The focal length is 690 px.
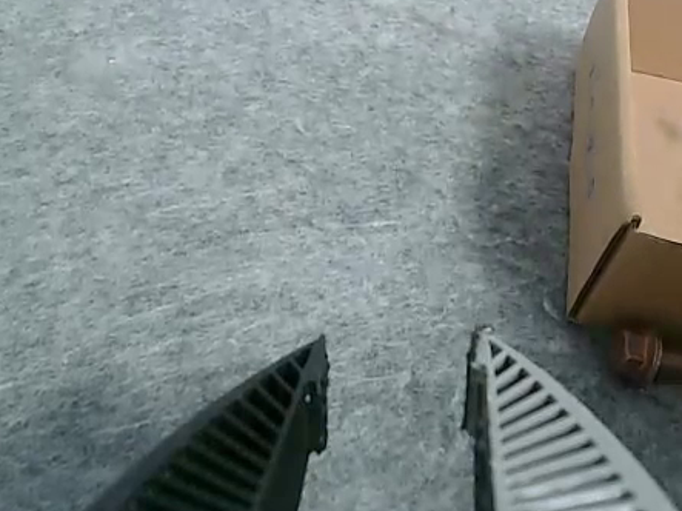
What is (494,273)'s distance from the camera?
235mm

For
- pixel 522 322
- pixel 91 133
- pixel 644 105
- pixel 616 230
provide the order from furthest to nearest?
pixel 644 105 > pixel 91 133 > pixel 522 322 > pixel 616 230

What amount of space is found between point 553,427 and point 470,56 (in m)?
0.249

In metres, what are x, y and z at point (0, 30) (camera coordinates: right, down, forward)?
(-0.144, -0.096, 0.301)

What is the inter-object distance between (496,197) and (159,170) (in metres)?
0.125

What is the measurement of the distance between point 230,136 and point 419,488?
0.151 meters

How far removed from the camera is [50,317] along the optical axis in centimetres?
21.1

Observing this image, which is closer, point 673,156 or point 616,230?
point 616,230

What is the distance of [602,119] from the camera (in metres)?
0.238

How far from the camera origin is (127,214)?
240 mm

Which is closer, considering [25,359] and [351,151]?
[25,359]

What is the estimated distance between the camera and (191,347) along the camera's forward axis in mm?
208

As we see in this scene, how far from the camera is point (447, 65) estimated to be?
0.312 metres

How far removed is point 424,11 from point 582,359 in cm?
19.9

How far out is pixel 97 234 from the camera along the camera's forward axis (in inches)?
9.17

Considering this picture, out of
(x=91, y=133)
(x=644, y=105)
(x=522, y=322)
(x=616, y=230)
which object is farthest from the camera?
(x=644, y=105)

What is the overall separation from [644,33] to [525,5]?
2.80 inches

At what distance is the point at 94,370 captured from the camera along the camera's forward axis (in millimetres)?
201

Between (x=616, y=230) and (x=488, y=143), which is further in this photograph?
(x=488, y=143)

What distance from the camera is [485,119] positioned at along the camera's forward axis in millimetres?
289

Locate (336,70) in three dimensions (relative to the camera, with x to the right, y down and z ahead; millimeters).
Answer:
(-2, -81, 302)

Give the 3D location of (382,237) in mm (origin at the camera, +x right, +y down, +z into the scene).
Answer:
(15, -6, 242)

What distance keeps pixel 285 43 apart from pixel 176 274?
13.6 cm
